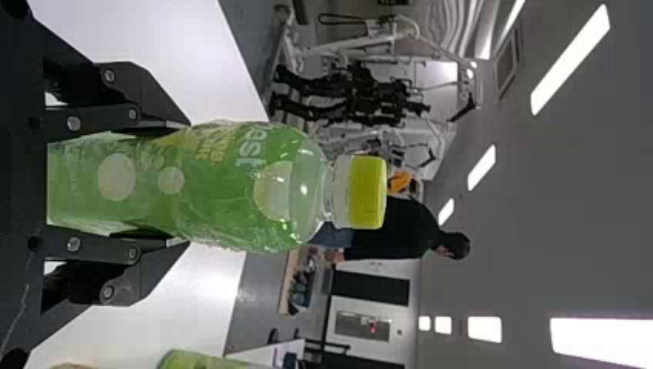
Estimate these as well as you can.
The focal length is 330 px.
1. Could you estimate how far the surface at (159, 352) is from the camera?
Somewhere near 312 millimeters.
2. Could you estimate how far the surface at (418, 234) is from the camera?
Somewhere near 2320 millimeters.
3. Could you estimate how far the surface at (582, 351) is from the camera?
Somewhere near 2544 millimeters.
